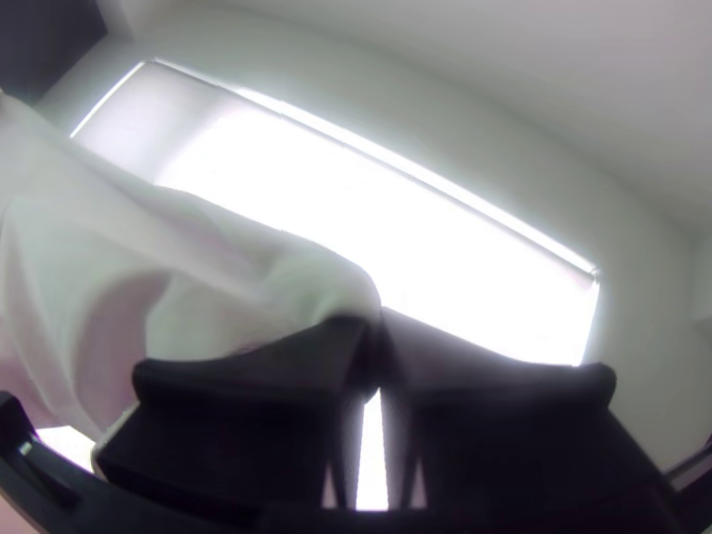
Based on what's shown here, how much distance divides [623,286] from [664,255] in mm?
339

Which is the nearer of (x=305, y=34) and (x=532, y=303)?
(x=532, y=303)

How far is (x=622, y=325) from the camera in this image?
0.83m

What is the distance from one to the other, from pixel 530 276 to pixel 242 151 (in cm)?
88.2

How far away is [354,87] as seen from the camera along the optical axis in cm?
98.4

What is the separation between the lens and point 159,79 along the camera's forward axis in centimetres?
97.2

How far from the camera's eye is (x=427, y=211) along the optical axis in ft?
2.88

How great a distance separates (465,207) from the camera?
0.89 meters

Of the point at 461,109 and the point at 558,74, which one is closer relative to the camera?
the point at 558,74

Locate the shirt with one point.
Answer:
[226, 267]

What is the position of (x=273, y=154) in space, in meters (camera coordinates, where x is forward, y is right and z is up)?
(0.893, -0.234, 0.308)

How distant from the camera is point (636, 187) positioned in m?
0.95

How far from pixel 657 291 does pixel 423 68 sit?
3.923ft

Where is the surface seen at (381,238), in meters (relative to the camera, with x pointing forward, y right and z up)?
(0.845, 0.063, 0.070)

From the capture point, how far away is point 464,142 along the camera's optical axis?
3.131 ft

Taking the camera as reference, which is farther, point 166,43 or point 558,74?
point 166,43

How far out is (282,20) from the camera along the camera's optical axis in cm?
107.1

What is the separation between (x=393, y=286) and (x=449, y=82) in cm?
74.6
